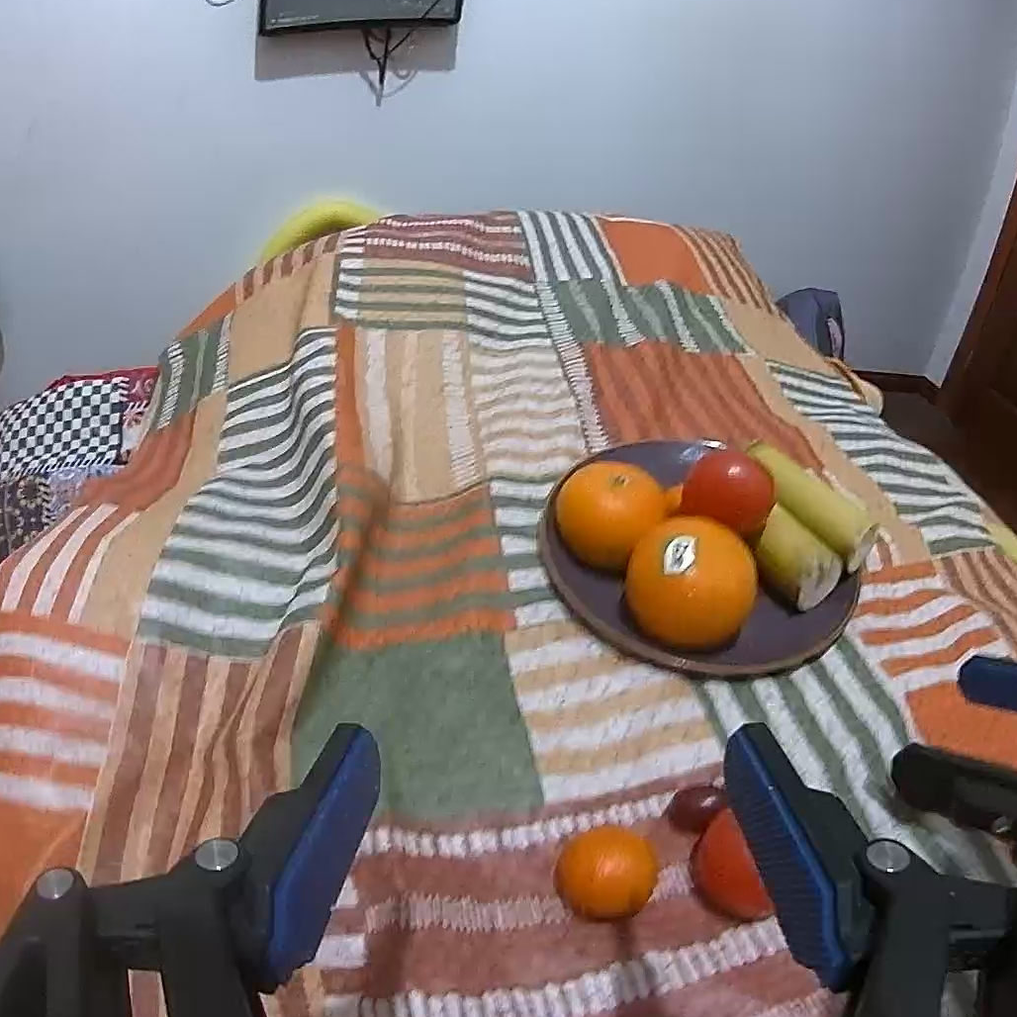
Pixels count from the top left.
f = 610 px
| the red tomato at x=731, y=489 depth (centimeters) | 30.7 |
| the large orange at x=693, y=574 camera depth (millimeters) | 277 |
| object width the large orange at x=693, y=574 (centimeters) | 6.4 |
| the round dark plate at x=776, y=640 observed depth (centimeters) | 30.9 |
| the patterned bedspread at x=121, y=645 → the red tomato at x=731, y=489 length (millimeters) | 328 |
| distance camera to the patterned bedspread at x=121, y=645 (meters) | 0.250 |
